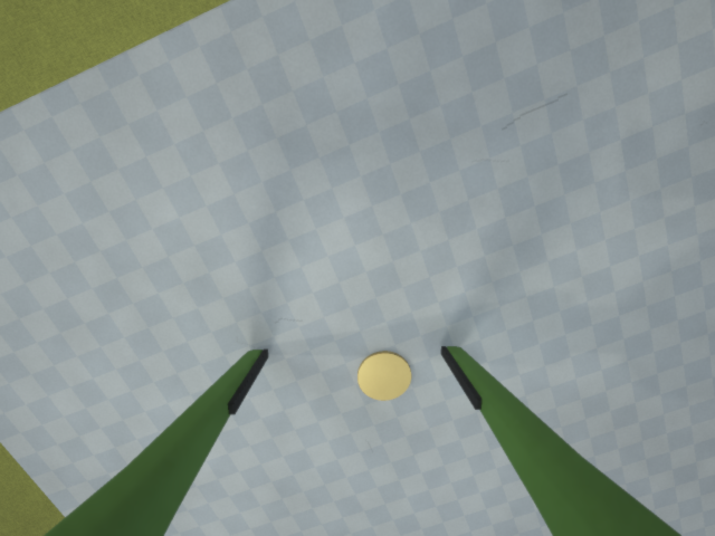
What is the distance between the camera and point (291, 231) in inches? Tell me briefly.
The photo places point (291, 231) at a depth of 4 inches.
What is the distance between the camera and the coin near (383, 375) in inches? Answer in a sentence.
The photo places the coin near (383, 375) at a depth of 5 inches.
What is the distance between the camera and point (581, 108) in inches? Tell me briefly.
The photo places point (581, 108) at a depth of 4 inches.
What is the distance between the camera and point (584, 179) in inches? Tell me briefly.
The photo places point (584, 179) at a depth of 4 inches.
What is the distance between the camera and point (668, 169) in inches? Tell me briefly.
The photo places point (668, 169) at a depth of 4 inches.
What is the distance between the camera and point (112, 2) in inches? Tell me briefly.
The photo places point (112, 2) at a depth of 29 inches.
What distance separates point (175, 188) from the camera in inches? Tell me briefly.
The distance between the lens and point (175, 188) is 4 inches.
